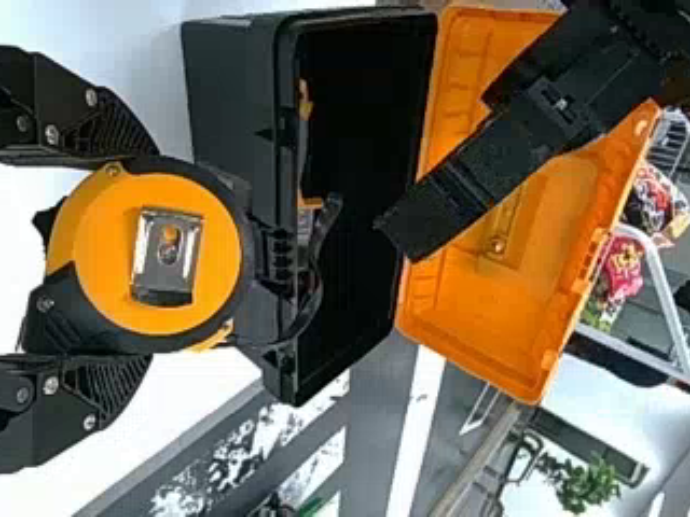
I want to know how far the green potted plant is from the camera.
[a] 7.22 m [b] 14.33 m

a

